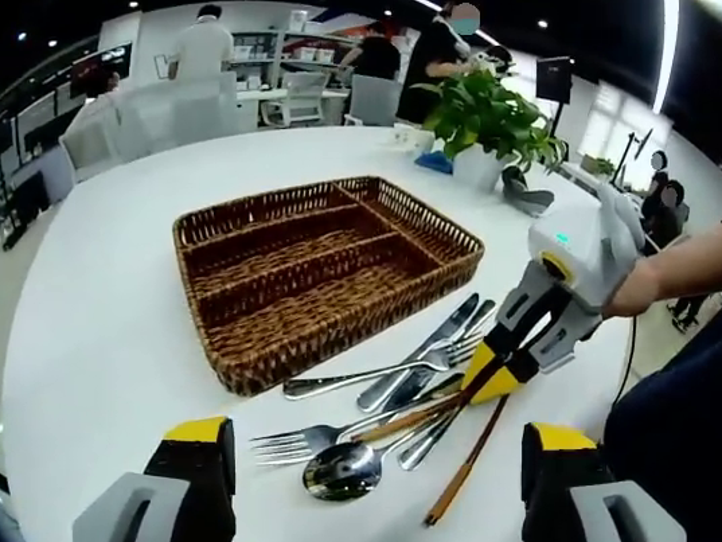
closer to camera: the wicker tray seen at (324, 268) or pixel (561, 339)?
pixel (561, 339)
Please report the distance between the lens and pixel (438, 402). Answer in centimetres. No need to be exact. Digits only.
23
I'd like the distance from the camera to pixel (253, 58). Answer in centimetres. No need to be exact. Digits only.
323
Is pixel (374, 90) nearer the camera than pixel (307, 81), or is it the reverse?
pixel (374, 90)
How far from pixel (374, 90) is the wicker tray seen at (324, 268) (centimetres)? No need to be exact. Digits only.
200
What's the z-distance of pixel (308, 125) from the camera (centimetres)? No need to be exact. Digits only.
244
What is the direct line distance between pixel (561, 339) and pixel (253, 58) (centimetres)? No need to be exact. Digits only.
489
